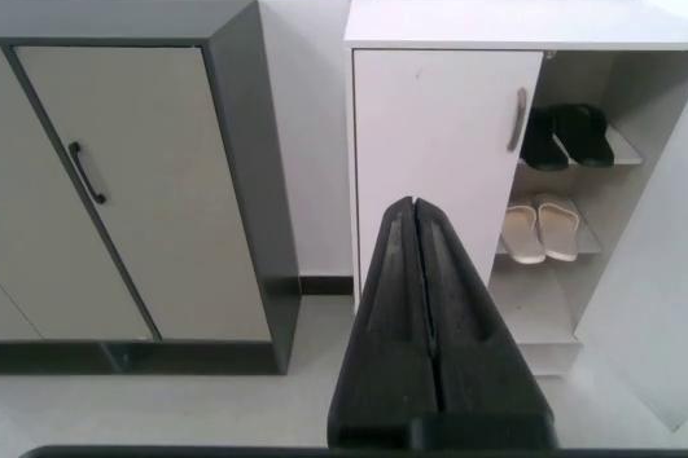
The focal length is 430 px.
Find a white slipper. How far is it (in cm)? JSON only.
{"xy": [557, 211], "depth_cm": 90.6}
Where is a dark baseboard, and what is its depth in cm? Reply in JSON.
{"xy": [316, 283], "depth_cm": 119.5}
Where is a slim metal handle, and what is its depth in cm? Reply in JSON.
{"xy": [524, 91], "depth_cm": 56.9}
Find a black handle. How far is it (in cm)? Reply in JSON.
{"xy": [100, 198], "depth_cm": 68.4}
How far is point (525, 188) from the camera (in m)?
0.992
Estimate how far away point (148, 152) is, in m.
0.631
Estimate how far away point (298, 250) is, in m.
1.127
